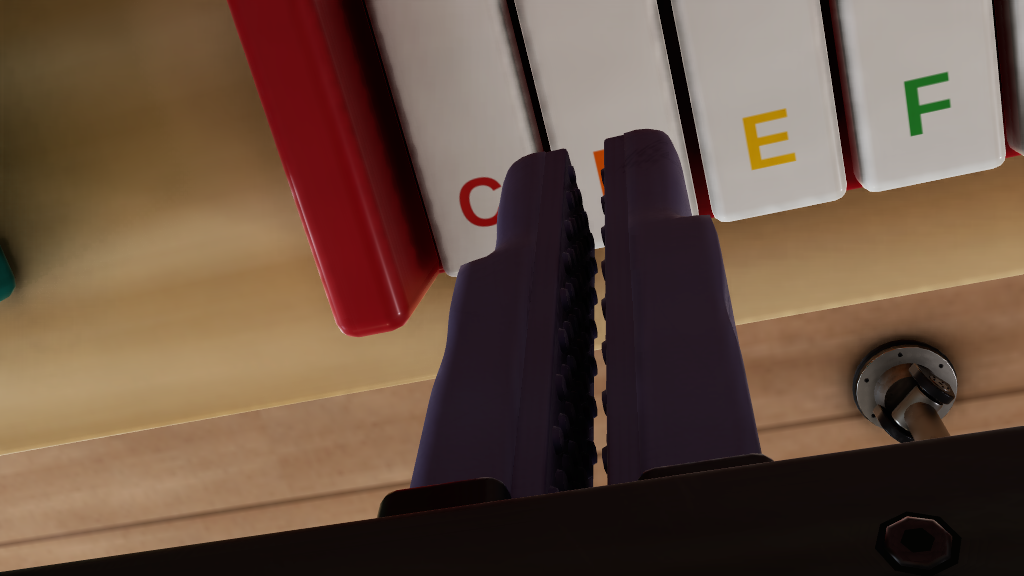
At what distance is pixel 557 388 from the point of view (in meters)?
0.101

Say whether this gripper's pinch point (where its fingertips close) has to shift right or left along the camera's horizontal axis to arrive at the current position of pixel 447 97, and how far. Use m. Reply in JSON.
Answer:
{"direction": "left", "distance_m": 0.028}

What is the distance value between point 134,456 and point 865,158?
1.075 metres

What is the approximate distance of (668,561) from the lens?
6.0 centimetres

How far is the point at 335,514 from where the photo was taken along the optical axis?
1.091 metres

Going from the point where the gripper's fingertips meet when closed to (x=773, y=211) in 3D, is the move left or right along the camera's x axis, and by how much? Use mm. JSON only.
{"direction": "right", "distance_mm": 43}

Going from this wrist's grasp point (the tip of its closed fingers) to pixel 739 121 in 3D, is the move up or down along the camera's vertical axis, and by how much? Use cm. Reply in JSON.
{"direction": "up", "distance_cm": 2.0}

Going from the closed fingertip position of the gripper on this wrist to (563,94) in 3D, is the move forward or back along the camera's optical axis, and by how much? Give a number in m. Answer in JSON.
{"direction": "forward", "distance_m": 0.048}

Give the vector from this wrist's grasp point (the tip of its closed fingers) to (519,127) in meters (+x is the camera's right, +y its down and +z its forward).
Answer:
(-0.013, -0.020, 0.052)

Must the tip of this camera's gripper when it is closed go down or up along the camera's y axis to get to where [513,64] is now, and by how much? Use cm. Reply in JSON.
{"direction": "up", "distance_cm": 3.3}

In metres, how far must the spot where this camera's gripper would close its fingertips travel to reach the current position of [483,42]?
0.063

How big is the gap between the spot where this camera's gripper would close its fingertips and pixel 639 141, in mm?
15

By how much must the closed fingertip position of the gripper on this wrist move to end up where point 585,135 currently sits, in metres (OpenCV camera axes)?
(0.002, -0.018, 0.051)

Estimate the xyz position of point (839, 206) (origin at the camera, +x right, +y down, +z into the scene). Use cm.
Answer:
(8.7, -2.2, 24.7)

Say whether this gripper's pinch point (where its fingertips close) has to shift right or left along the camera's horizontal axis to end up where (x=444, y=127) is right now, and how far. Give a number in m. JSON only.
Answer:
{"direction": "left", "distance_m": 0.029}

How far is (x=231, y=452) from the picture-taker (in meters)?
1.082

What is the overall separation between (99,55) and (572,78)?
5.78 inches

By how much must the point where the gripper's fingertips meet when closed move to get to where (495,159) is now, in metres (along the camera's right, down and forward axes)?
(-0.018, -0.014, 0.056)

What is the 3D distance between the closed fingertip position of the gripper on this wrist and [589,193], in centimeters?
5.5

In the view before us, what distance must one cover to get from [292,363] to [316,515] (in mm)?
859
